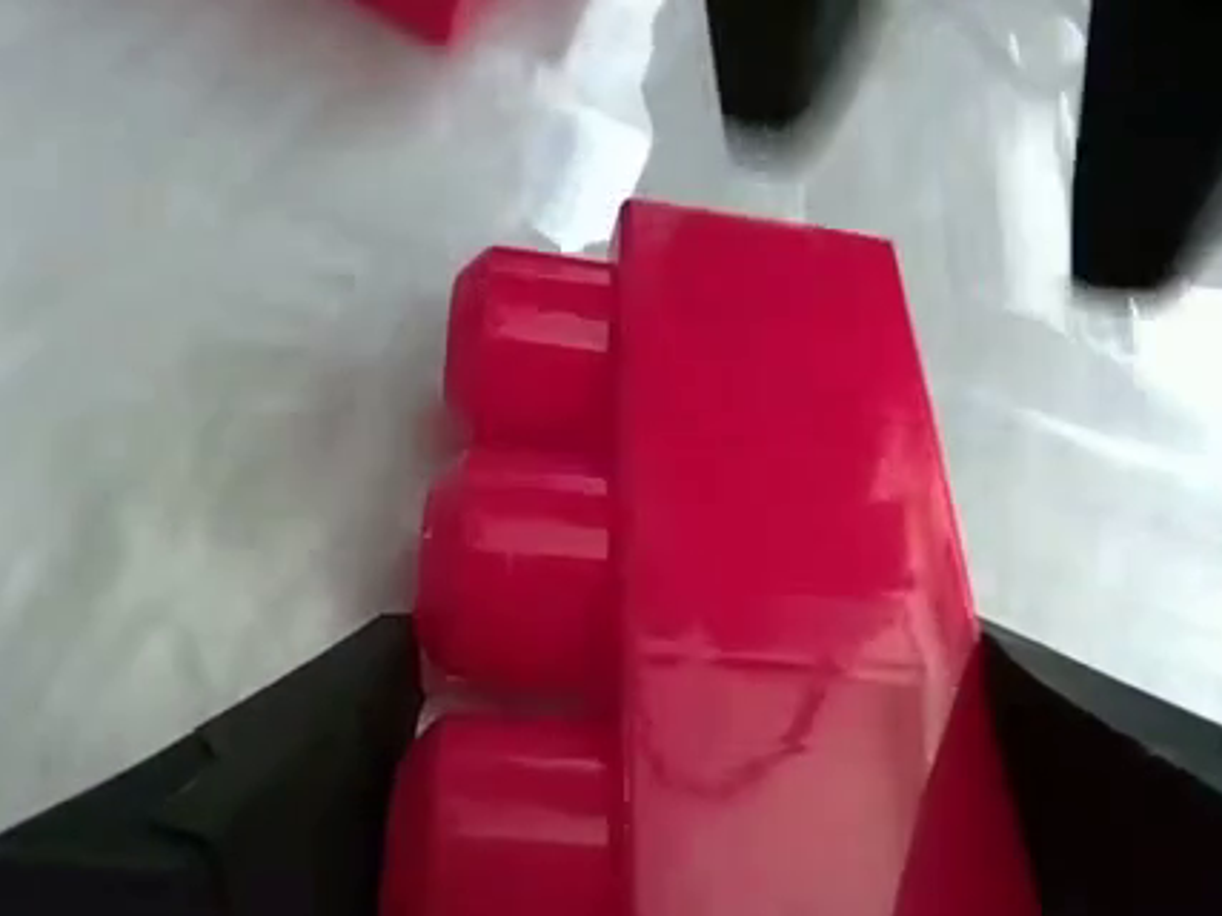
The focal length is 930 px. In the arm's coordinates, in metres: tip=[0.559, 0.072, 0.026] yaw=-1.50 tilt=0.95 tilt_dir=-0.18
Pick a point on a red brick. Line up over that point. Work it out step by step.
Red brick: pixel (702, 619)
Spot straight below the gripper: (674, 674)
Offset right in the picture ~ -0.005 m, ignoring height (the point only appears right of the landing spot because of the viewpoint)
Offset up in the picture ~ -0.002 m
Picture right, in the arm's axes = (cos(yaw), sin(yaw)) = (cos(-1.50), sin(-1.50)) = (0.071, -0.997)
Picture up, in the arm's axes = (-sin(yaw), cos(yaw)) = (0.997, 0.071)
Move = offset right * picture right + offset up * picture up = -0.005 * (0.071, -0.997) + (-0.002) * (0.997, 0.071) = (-0.002, 0.005) m
Goal = tip + move = (0.559, 0.072) + (-0.002, 0.005) = (0.557, 0.077) m
Distance to move = sqrt((-0.002)**2 + 0.005**2) = 0.005 m
Lined up to begin with (within 0.02 m)? 0.005 < 0.02, so yes
